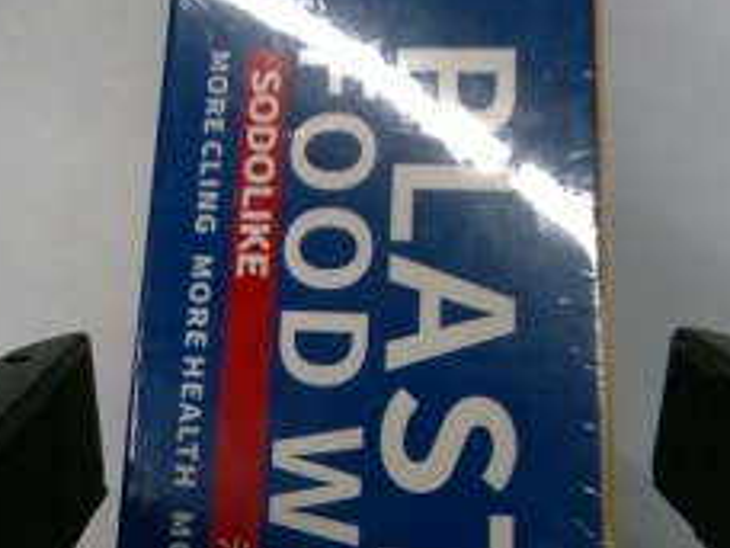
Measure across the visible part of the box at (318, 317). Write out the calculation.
Physical size: about 4.9 cm
Opposite edges: (139, 317), (597, 317)
Apparent size = 597 - 139 = 458 px
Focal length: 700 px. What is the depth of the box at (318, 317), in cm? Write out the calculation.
Depth = focal length * physical size / apparent size = 700 * 4.9 / 458 = 7.5 cm
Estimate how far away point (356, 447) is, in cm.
7.2
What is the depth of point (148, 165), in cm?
14.2
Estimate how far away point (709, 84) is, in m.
0.14
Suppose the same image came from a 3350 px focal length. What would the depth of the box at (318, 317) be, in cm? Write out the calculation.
Depth = focal length * physical size / apparent size = 3350 * 4.9 / 458 = 35.8 cm
